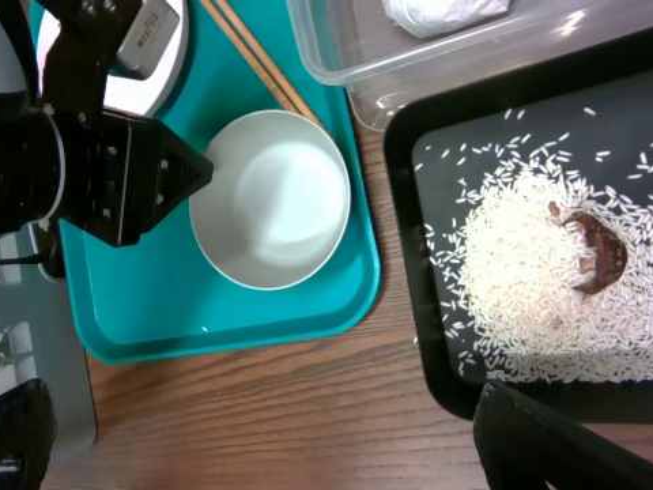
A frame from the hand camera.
How far away along the pointing direction is the teal tray at (x=159, y=308) from the gripper fingertips? Answer in centimeters. Reply in plain English.
The remaining forward travel before the fingers are even with the teal tray at (x=159, y=308) is 26.8 cm.
How far away along the pointing direction is the black tray at (x=645, y=402) from the gripper fingertips? Answer in centimeters. Reply in plain English.
The remaining forward travel before the fingers are even with the black tray at (x=645, y=402) is 10.7 cm.
Say whether the arm needs to shift left or right to align with the black tray at (x=645, y=402). Reply in plain English.
To bring the tool in line with the black tray at (x=645, y=402), nudge it right.
which way to nudge the arm for the teal tray at (x=159, y=308), left or right
Reply in plain English.
The teal tray at (x=159, y=308) is positioned to the gripper's left.
